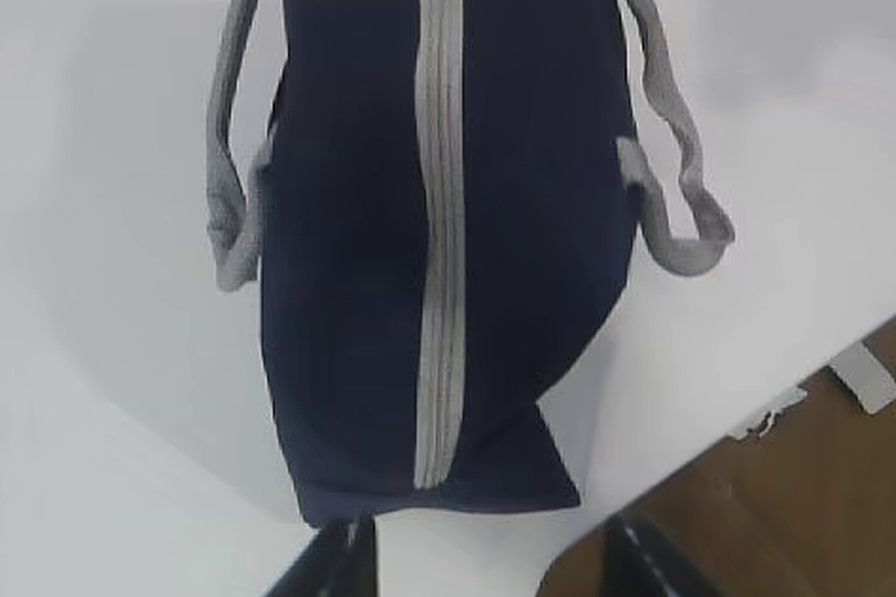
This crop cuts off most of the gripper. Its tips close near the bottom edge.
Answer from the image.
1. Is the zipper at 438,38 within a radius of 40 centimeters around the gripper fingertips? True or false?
true
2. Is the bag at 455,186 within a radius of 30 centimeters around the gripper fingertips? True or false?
true
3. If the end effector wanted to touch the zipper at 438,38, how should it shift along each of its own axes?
left 1.5 centimeters, up 5.6 centimeters, forward 20.5 centimeters
